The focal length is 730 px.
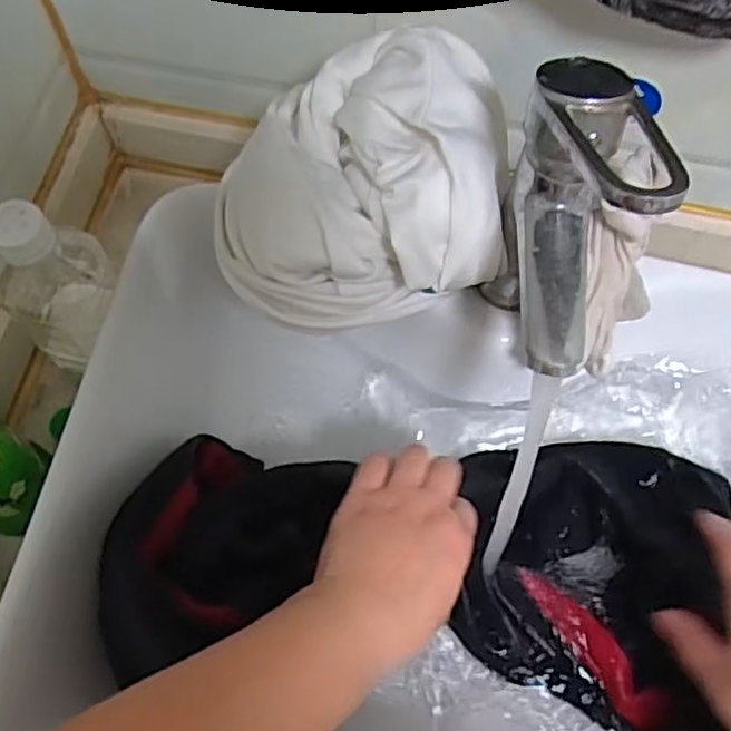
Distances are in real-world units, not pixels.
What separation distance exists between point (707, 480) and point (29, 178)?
0.53m

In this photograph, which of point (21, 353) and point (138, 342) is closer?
point (138, 342)

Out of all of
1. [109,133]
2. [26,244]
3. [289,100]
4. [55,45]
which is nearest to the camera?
[26,244]

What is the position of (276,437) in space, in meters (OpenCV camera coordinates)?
(-0.064, 0.052, 0.521)

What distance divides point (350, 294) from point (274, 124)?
0.11m

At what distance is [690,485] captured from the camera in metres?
0.49

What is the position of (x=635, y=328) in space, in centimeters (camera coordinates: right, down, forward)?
(20.1, -2.8, 53.9)

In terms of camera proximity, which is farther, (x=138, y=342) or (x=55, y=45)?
(x=55, y=45)

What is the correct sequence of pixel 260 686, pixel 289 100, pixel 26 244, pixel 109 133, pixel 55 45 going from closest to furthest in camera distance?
pixel 260 686 → pixel 26 244 → pixel 289 100 → pixel 55 45 → pixel 109 133

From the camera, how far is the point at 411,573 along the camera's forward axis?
36.5cm

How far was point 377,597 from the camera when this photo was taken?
354 millimetres

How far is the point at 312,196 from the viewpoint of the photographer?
393mm

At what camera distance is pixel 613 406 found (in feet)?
1.73

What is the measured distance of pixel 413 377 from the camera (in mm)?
522

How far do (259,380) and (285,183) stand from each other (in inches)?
7.31

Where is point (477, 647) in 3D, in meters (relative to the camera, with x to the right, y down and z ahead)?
(0.070, 0.177, 0.454)

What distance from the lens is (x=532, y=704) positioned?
1.491 feet

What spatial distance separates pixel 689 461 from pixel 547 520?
4.32 inches

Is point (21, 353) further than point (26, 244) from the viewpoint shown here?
Yes

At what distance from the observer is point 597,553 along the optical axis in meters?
0.48

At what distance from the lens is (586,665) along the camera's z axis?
45.0cm

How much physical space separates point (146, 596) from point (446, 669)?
0.663ft

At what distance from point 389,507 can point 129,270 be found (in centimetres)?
22.1
